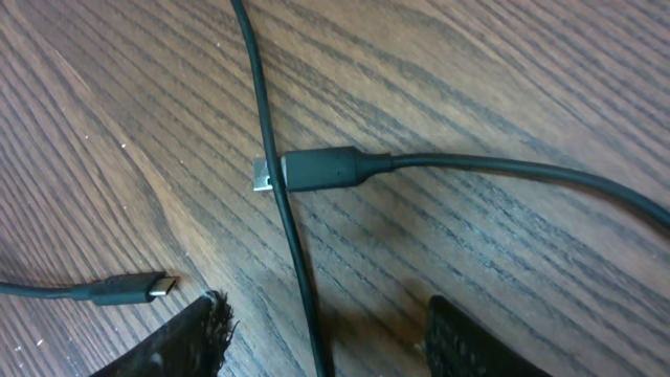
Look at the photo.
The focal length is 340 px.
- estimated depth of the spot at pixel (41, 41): 15.8 cm.
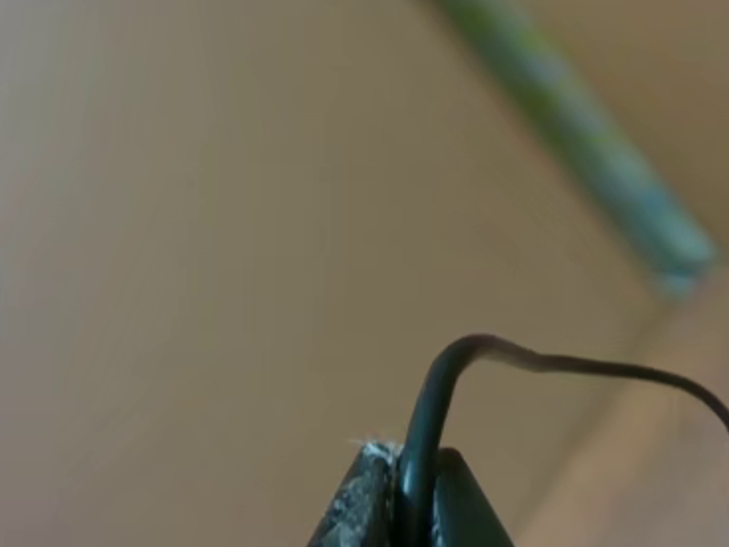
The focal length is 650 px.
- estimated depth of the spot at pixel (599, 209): 65.5 cm.
